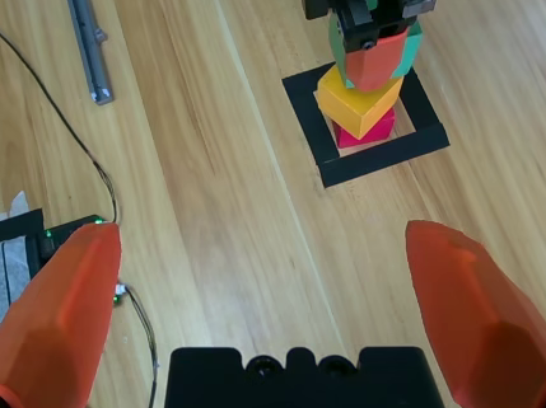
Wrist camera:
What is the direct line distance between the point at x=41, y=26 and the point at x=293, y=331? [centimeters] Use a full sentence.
The distance separating the point at x=41, y=26 and the point at x=293, y=331 is roughly 36.2 centimeters.
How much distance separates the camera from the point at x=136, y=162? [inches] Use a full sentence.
From where the picture was taken, the point at x=136, y=162 is about 16.3 inches away.
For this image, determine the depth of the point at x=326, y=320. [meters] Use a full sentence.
The depth of the point at x=326, y=320 is 0.368 meters.
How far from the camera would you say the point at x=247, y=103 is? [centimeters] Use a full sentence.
The point at x=247, y=103 has a depth from the camera of 41.8 centimeters.
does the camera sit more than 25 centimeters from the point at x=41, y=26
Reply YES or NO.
YES.
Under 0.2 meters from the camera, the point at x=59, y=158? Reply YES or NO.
NO.
